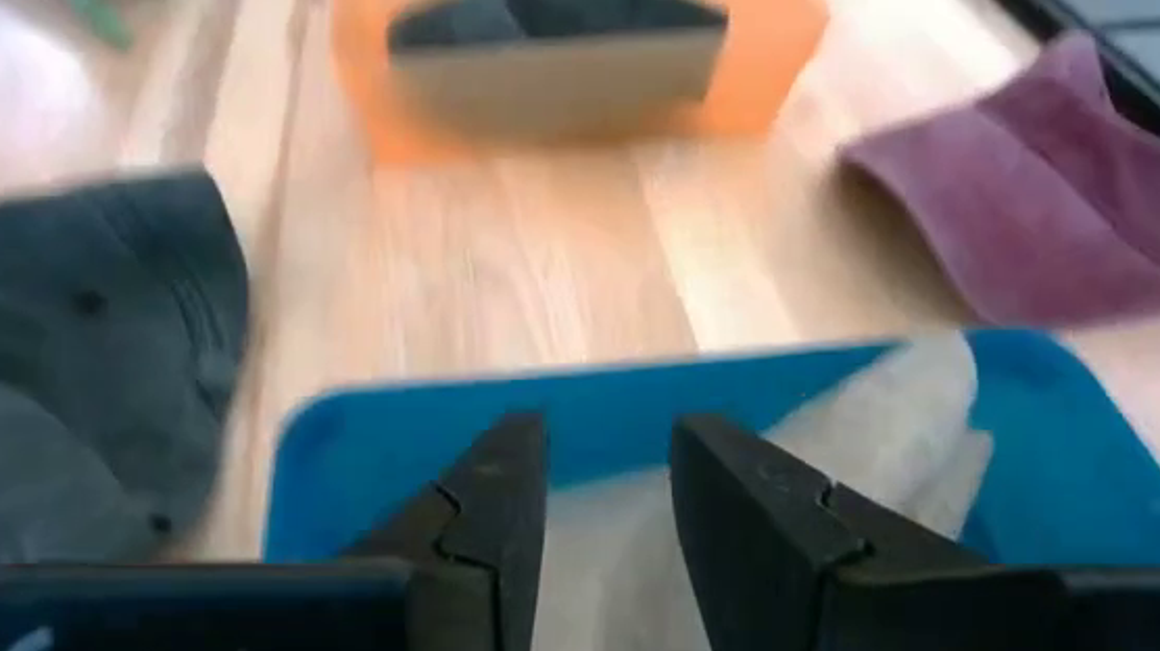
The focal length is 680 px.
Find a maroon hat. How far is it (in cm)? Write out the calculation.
Position in the image: (1054, 199)
Endpoints: (956, 285), (1135, 126)
Span in the image = sqrt((1135 - 956)^2 + (285 - 126)^2) = 239 px
Actual span ≈ 10.2 cm
Distance = focal length * actual span / span in the image = 680 * 10.2 / 239 = 29.0 cm
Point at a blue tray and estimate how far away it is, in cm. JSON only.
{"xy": [1077, 505], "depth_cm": 20.6}
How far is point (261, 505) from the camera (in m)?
0.25
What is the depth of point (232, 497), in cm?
25.2
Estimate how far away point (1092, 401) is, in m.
0.20
